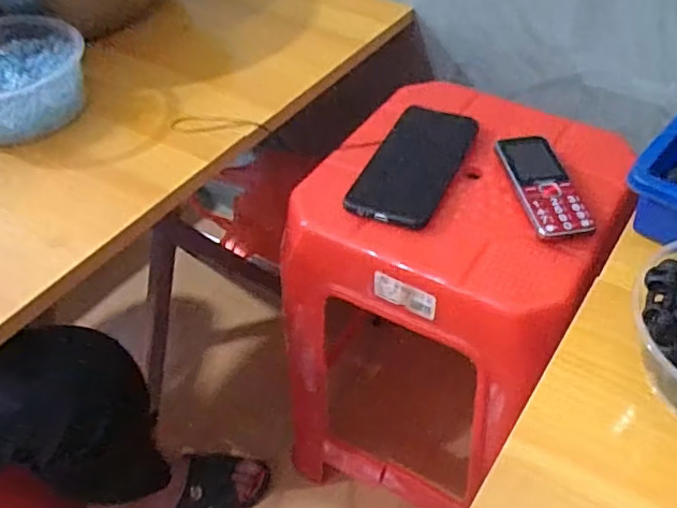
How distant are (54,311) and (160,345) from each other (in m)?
0.382

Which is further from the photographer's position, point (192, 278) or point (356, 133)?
point (192, 278)

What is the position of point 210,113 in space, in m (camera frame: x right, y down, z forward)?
(-0.117, -0.130, 0.635)

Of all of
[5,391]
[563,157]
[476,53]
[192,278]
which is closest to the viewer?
[5,391]

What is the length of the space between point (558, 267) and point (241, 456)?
0.606 metres

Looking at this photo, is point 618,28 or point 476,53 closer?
point 618,28

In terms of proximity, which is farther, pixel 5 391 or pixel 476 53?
pixel 476 53

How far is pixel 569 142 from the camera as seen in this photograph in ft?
1.997

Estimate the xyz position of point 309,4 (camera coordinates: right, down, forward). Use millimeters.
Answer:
(-26, -295, 797)

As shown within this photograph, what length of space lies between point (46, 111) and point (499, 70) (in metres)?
0.475

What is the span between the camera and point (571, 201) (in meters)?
0.513

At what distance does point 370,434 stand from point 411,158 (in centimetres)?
59.2

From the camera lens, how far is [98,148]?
0.616 m

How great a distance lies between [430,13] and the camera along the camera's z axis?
74.7cm

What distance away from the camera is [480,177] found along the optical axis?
0.567 metres

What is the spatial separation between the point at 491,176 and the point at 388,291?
149mm

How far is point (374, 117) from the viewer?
64.9cm

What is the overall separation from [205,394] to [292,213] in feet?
1.793

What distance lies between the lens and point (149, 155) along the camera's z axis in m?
0.611

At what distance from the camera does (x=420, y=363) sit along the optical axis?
3.398 ft

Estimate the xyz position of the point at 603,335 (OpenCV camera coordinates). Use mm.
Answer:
(184, 56, 393)

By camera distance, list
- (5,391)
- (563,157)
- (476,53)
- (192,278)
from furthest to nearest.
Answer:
(192,278)
(476,53)
(563,157)
(5,391)

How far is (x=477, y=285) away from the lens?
0.485 metres
